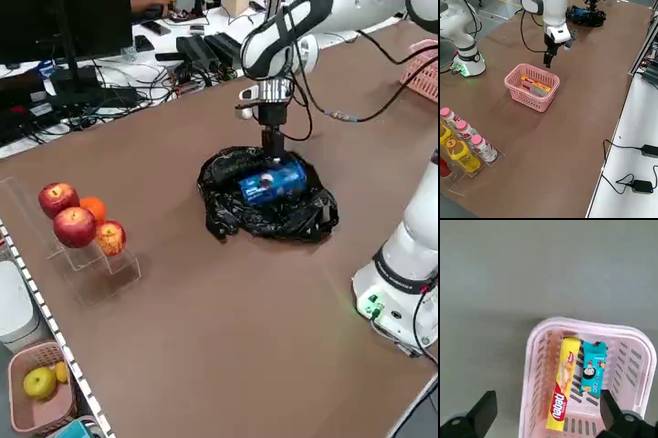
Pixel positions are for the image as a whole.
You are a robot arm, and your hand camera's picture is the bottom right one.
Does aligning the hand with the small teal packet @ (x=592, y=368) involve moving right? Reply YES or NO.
YES
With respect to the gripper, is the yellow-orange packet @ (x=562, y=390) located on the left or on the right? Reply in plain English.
Measured against the claw, the yellow-orange packet @ (x=562, y=390) lies right.
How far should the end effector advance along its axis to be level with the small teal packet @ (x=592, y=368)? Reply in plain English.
Looking down the gripper's axis, the fingertips are behind the small teal packet @ (x=592, y=368) by 23.0 cm.
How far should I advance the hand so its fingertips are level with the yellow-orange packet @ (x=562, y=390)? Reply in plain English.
The gripper's remaining advance to be level with the yellow-orange packet @ (x=562, y=390) is 17.6 cm.
